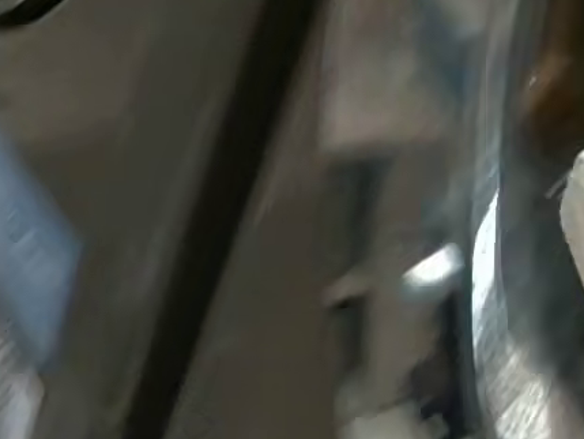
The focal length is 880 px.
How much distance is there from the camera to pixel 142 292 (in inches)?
18.65

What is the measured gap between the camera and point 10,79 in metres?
0.54

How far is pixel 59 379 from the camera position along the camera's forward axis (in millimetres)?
529

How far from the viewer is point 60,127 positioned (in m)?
0.49

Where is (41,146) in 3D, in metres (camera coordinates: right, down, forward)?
(-0.147, -0.043, 0.513)

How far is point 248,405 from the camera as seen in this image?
343 millimetres

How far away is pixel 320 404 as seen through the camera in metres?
0.31

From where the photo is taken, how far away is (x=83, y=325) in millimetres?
503

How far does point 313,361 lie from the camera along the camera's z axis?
1.018 ft

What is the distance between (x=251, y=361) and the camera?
0.34 m

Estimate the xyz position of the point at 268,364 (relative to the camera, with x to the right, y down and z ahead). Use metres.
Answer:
(-0.009, 0.053, 0.332)
